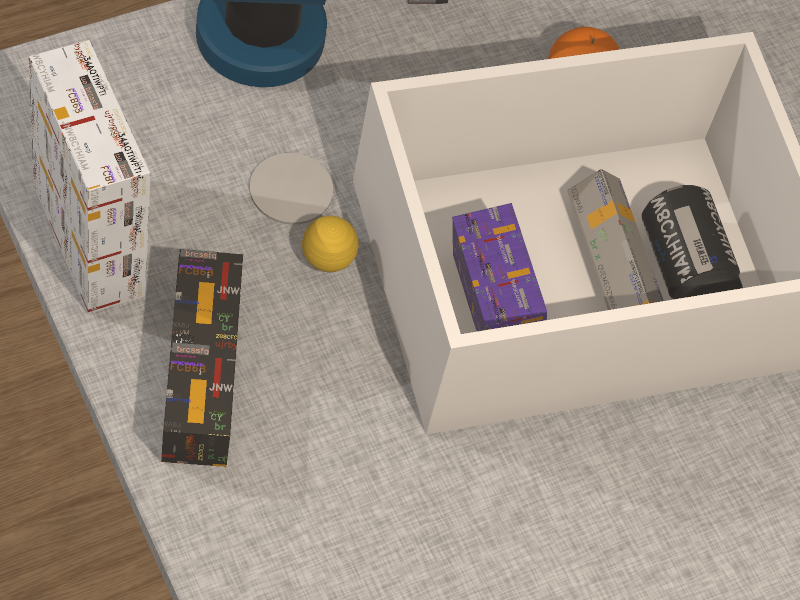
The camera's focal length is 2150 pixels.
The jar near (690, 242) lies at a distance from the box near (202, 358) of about 0.50 m.
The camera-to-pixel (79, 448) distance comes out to 3.06 m.
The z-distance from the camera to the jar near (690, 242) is 2.14 m.
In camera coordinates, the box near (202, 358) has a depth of 2.02 m.
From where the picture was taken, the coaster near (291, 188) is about 2.20 m away.
